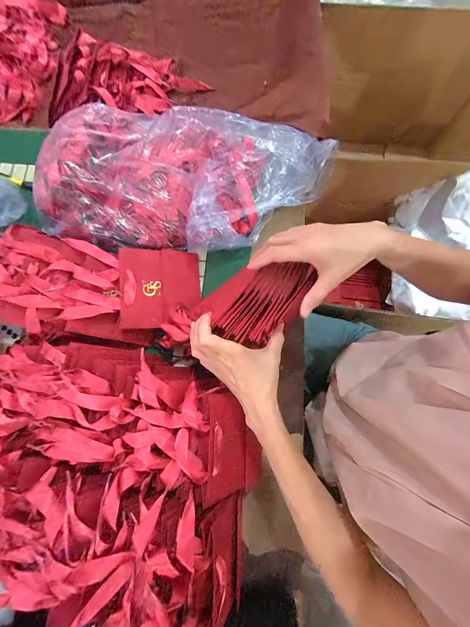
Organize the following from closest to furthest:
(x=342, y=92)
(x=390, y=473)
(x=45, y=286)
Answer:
(x=390, y=473), (x=45, y=286), (x=342, y=92)

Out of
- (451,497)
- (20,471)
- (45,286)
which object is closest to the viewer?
(451,497)

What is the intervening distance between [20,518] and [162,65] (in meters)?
0.832

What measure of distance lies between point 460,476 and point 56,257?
0.557 meters

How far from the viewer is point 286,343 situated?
56.5 cm

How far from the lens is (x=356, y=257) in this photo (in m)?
0.305

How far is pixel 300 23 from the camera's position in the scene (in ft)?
2.545

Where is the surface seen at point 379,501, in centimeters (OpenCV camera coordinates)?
(13.4, 17.4, 23.9)

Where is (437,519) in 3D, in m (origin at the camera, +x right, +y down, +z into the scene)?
(0.151, 0.154, 0.193)

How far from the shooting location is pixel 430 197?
0.664 m

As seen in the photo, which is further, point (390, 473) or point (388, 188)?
point (388, 188)

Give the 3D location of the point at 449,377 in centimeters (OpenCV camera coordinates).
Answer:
(19.8, 5.9, 23.8)

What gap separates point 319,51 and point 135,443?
4.206ft

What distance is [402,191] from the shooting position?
0.714 meters

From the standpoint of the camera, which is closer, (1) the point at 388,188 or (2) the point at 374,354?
(2) the point at 374,354

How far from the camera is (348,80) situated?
101.0 centimetres

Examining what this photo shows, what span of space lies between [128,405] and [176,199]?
32.2cm

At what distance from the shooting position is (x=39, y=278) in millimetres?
405

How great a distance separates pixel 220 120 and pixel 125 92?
0.917ft

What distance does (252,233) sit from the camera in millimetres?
496

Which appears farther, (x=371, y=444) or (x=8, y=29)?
(x=8, y=29)

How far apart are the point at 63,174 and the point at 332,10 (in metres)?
0.892

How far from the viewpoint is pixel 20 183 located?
53.0 centimetres
